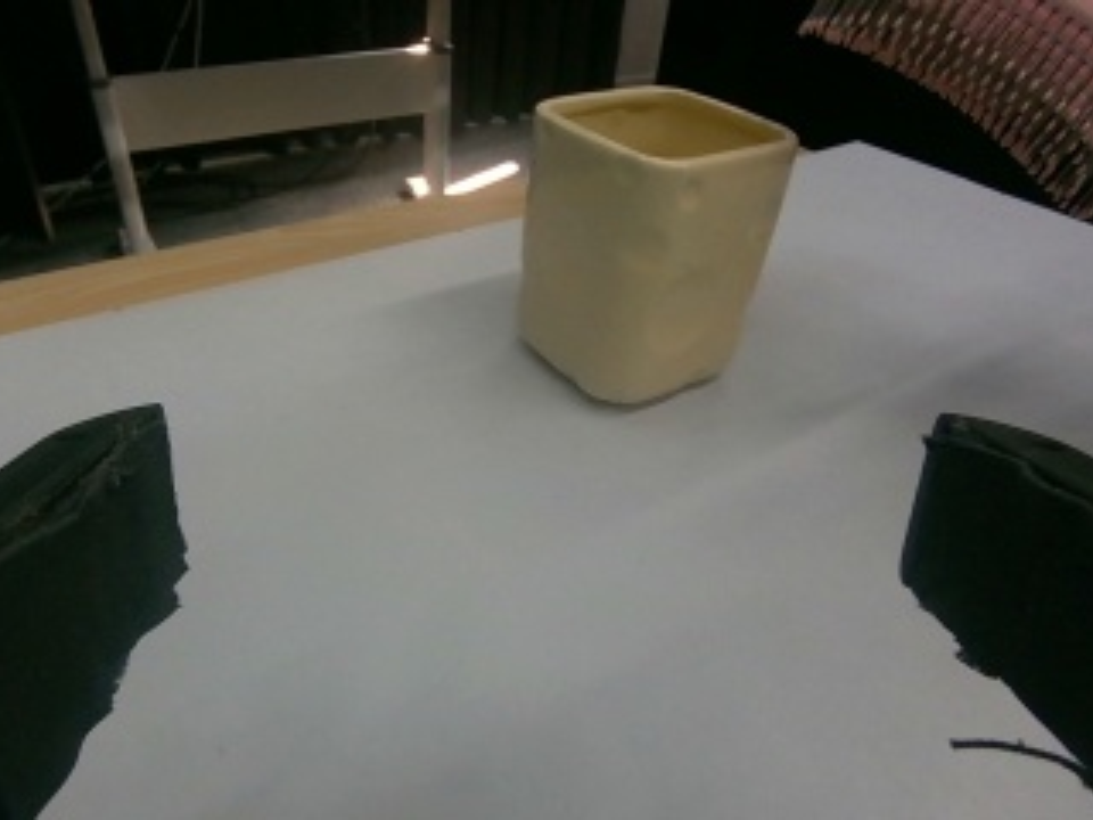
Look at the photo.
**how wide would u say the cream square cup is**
The real-world width of the cream square cup is close to 3.9 inches.

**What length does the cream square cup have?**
The longest measurement of the cream square cup is around 5.5 inches.

